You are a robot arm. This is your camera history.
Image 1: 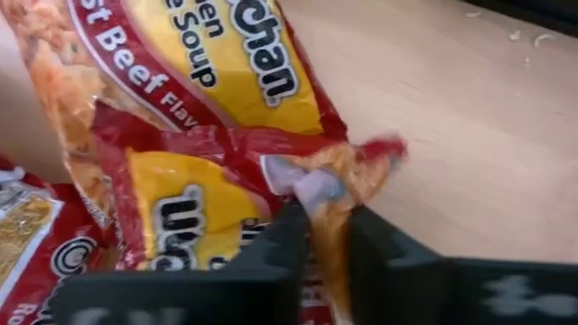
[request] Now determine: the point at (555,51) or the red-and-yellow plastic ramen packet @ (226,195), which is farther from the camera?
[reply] The point at (555,51).
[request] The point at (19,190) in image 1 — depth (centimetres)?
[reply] 11.8 centimetres.
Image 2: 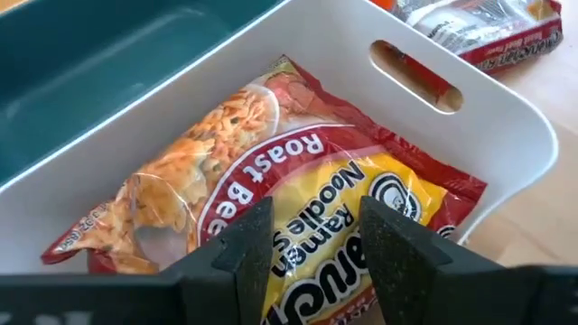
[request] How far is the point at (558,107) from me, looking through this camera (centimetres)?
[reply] 20.7 centimetres.
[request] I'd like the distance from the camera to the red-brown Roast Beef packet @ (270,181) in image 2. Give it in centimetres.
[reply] 11.6 centimetres.
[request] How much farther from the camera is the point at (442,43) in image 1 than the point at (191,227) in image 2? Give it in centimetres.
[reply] 2.2 centimetres.
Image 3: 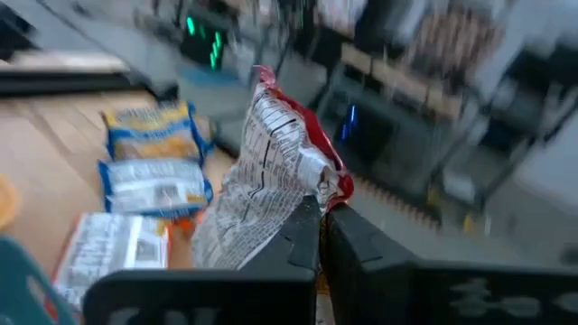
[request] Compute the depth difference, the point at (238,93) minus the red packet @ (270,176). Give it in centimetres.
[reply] 289.5 centimetres.
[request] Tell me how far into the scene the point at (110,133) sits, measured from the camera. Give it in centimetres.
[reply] 44.9 centimetres.
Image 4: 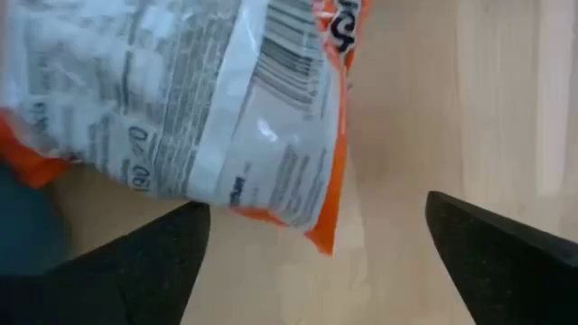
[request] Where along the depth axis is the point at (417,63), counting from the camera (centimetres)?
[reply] 11.7 centimetres.
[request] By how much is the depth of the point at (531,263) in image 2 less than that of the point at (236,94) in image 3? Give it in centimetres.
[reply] 279.8 centimetres.
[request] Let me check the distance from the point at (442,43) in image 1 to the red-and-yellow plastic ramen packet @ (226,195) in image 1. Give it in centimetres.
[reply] 11.7 centimetres.
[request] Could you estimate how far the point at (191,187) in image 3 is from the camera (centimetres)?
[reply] 42.1 centimetres.
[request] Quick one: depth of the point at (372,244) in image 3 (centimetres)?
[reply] 6.7 centimetres.
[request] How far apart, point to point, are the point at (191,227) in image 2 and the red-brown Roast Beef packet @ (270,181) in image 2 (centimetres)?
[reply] 3.5 centimetres.
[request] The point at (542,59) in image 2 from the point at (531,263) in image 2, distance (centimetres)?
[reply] 16.0 centimetres.
